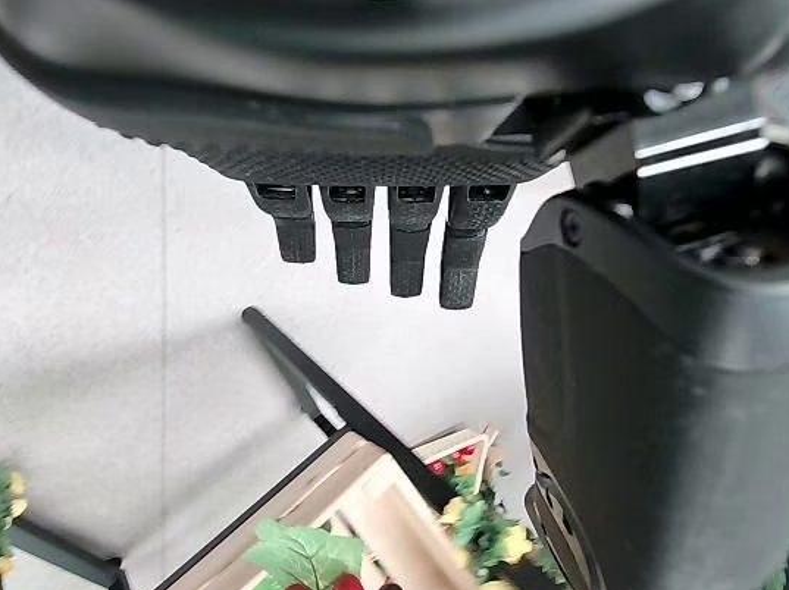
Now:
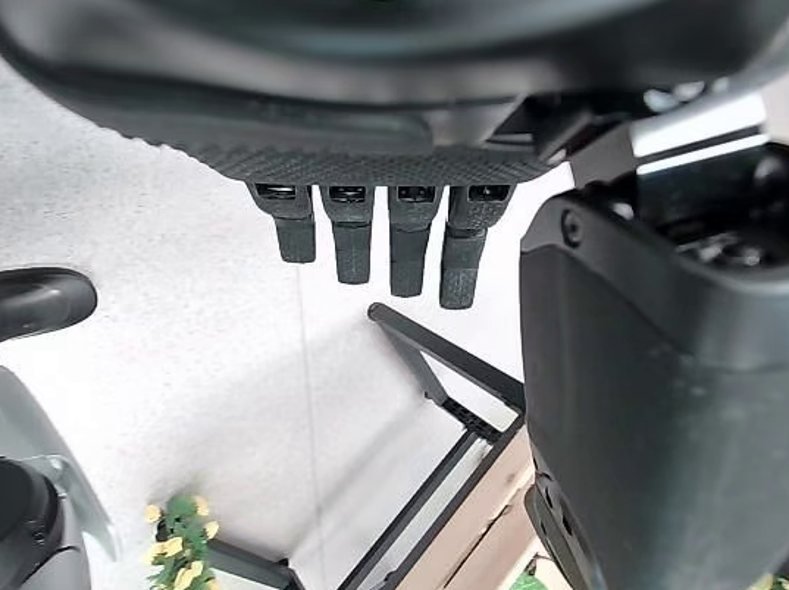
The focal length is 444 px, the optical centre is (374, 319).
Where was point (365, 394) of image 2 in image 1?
[229, 396]
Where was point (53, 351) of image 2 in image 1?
out of view
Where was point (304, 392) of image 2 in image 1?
[158, 383]
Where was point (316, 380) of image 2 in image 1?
[174, 374]
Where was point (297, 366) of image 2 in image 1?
[153, 355]
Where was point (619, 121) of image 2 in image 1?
on the gripper
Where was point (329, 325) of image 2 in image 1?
[195, 319]
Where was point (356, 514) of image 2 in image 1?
[208, 520]
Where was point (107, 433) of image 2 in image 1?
out of view
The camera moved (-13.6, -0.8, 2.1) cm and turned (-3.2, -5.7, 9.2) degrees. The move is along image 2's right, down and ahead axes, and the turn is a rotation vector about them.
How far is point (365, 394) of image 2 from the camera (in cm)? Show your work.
Same point in image 1: (229, 396)
Lens distortion: small
Without the rotation = (229, 396) rotated by (3.2, 5.7, -9.2) degrees = (289, 387)
Shift in x = 289 - 365 = -76 px
Pixels from centre = 289 - 374 = -85 px
Depth = (focal length · move right - pixels from centre · move ahead) / shift = (444 · (-13.6) - (-85) · 2.1) / (-76) = (-6038.4 - (-178.5)) / (-76) = -5859.9 / (-76) = 77.1 cm
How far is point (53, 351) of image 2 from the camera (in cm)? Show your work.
Same point in image 1: out of view, so can't triangulate
Depth by eye ≈ 48.7 cm
